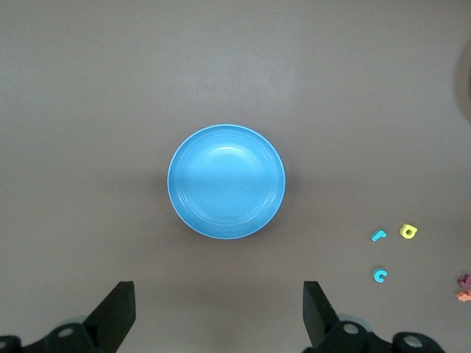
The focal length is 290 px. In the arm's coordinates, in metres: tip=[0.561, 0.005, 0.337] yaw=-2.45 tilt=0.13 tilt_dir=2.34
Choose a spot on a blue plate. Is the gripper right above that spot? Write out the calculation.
Blue plate: at (226, 178)
Where the gripper would land: (229, 173)
Gap right in the picture ≈ -0.006 m
Gap up in the picture ≈ -0.009 m
Picture right, in the arm's axes = (cos(yaw), sin(yaw)) = (cos(-2.45), sin(-2.45)) = (-0.770, -0.638)
Picture up, in the arm's axes = (-sin(yaw), cos(yaw)) = (0.638, -0.770)
Move = gap right × picture right + gap up × picture up = -0.006 × (-0.770, -0.638) + (-0.009) × (0.638, -0.770) = (-0.001, 0.011) m
Goal = tip + move = (0.561, 0.005) + (-0.001, 0.011) = (0.560, 0.016) m
Distance to move = √((-0.001)² + 0.011²) = 0.011 m
Lined up (within 0.02 m)? 0.011 < 0.02, so yes
